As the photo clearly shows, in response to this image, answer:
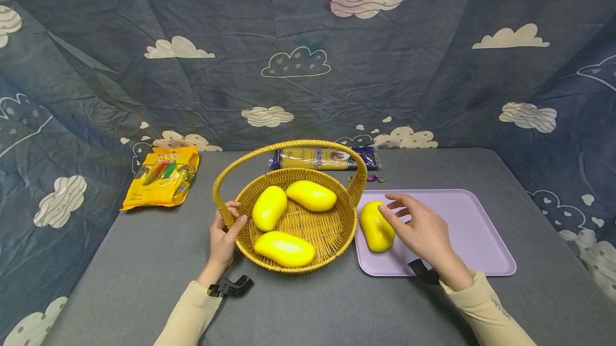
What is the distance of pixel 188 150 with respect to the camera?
645 millimetres

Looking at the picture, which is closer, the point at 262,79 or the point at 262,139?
the point at 262,79

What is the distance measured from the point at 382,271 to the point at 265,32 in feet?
1.75

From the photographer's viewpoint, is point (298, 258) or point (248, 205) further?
point (248, 205)

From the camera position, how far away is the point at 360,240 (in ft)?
1.62

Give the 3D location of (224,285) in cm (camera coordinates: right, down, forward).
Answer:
(-13.4, 22.4, 41.4)

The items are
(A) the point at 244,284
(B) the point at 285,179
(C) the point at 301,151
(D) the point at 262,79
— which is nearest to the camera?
(A) the point at 244,284

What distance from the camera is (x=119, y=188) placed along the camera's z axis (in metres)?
0.56

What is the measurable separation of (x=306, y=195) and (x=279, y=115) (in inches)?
9.10

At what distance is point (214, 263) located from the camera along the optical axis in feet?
1.36

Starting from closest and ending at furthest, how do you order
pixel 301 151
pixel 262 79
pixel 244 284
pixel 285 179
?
pixel 244 284, pixel 262 79, pixel 285 179, pixel 301 151

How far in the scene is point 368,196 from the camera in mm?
569

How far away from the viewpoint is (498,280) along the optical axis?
0.44 meters

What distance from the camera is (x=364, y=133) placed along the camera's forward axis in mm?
628

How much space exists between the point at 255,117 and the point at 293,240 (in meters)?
0.34

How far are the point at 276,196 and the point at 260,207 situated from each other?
4.6 cm

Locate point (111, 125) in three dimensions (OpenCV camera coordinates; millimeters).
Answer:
(-454, -127, 563)

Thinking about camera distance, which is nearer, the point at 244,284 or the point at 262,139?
the point at 244,284

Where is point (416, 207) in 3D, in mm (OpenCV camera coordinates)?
(187, 63, 374)

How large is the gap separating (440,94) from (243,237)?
0.55 meters

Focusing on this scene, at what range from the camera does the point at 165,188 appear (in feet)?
1.79

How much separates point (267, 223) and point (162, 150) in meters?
0.40

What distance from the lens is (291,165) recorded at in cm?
62.5
